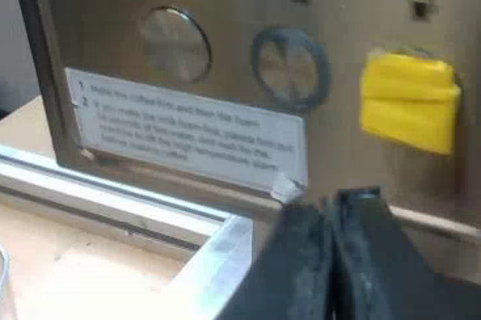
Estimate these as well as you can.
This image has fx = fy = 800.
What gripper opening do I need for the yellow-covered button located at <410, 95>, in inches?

0.8 inches

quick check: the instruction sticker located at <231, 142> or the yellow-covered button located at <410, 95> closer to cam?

the yellow-covered button

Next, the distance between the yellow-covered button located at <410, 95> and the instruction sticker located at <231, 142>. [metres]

0.054 metres

